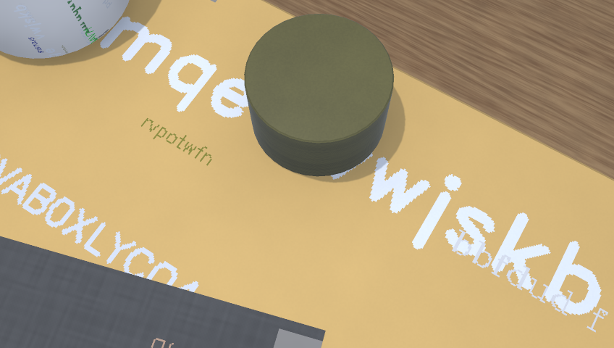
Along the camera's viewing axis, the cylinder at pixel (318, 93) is 24cm out.
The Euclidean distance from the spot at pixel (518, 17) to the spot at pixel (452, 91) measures 22cm.
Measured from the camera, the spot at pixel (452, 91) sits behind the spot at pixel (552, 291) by 92cm.
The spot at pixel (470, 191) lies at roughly 26cm from the camera.
